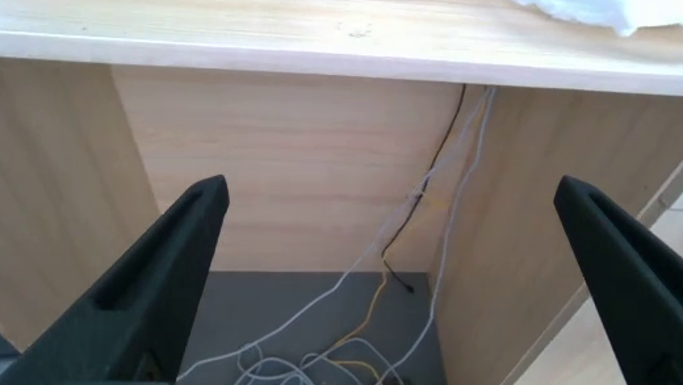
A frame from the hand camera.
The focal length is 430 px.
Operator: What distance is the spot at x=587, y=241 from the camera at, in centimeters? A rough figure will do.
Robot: About 12 centimeters
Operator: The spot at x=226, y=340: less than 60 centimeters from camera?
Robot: No
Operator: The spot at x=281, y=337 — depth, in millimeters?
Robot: About 1189 millimeters
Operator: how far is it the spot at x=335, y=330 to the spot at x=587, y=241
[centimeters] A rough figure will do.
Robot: About 115 centimeters
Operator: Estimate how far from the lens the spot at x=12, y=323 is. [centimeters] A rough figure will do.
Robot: About 62 centimeters
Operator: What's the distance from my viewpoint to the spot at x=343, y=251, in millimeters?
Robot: About 1264 millimeters
